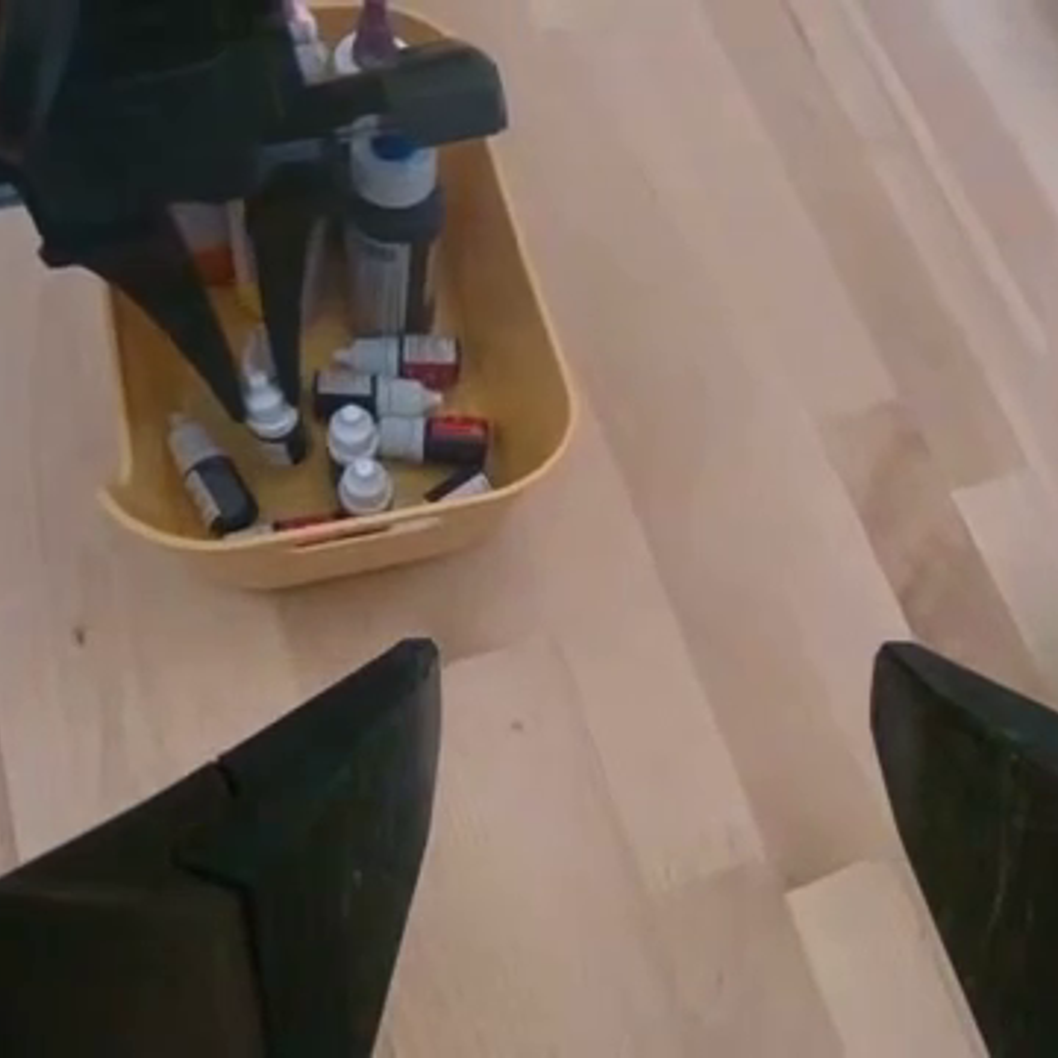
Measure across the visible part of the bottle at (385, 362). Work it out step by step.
Real span ≈ 4.8 cm
Edges: (336, 362), (459, 362)
Span in pixels = 459 − 336 = 123 px
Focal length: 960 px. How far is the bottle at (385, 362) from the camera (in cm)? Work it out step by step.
Depth = focal length × real span ÷ span in pixels = 960 × 4.8 ÷ 123 = 37.5 cm
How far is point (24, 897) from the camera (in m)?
0.038
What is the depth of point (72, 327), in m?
0.372
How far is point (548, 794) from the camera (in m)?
0.339
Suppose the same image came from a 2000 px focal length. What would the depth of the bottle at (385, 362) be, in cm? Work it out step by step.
Depth = focal length × real span ÷ span in pixels = 2000 × 4.8 ÷ 123 = 78.0 cm
